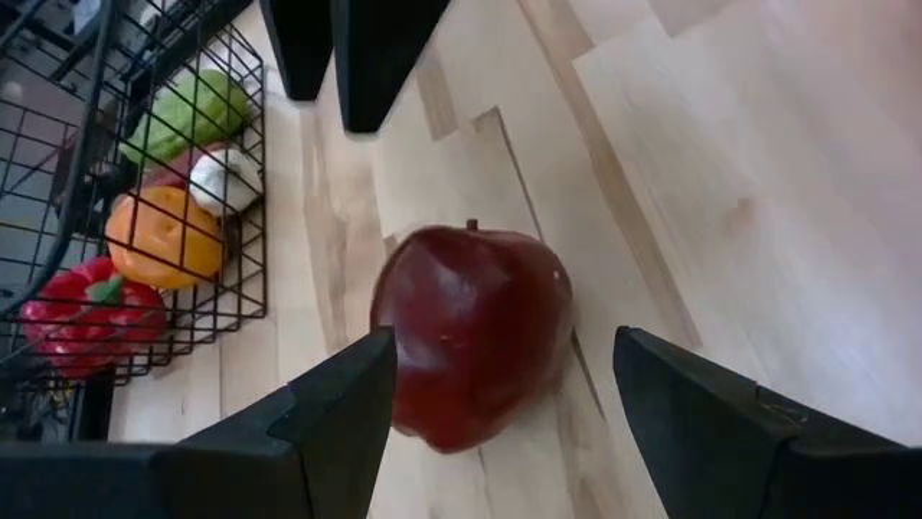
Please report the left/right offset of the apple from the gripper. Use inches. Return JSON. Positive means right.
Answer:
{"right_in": -0.3}
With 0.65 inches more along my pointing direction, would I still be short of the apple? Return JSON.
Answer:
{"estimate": true}
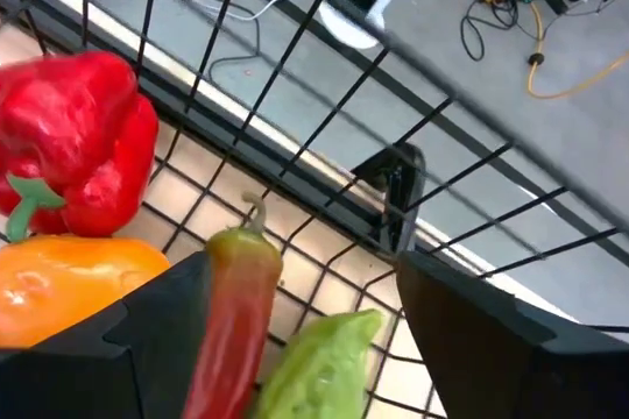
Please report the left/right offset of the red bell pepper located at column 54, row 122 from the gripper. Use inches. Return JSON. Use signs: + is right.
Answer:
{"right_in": -3.5}
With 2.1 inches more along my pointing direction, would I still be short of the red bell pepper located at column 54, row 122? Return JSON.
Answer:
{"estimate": false}
